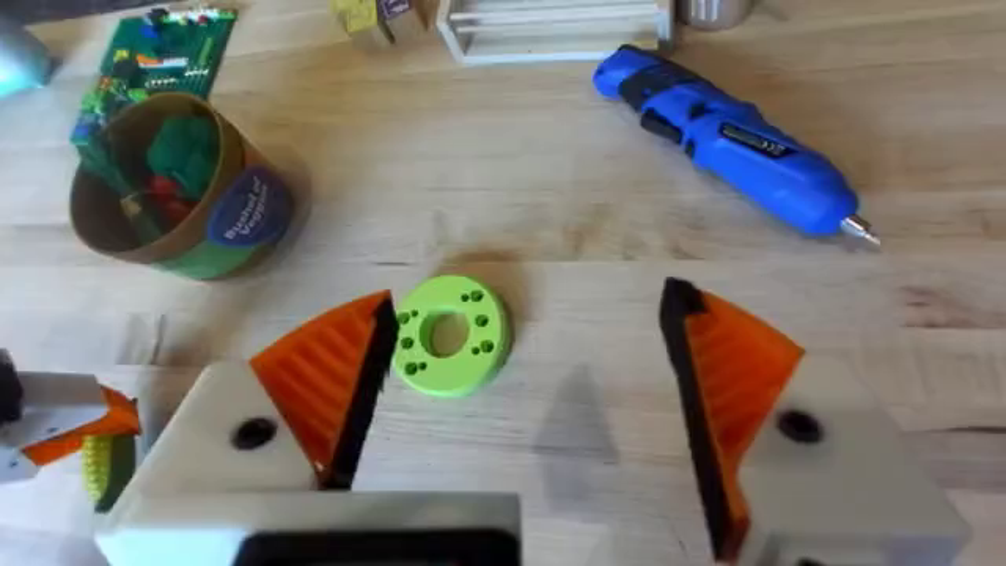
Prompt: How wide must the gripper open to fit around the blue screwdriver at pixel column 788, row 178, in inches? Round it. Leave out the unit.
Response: 2

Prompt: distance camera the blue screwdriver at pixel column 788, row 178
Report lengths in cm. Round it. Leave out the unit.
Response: 37

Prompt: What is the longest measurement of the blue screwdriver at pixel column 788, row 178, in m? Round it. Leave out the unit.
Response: 0.22

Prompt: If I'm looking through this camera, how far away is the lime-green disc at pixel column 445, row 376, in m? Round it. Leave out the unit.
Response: 0.41

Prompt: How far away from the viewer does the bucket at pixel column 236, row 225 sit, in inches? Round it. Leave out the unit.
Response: 18

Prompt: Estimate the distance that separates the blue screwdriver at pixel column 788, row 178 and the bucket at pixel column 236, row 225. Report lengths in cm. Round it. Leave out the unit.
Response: 40

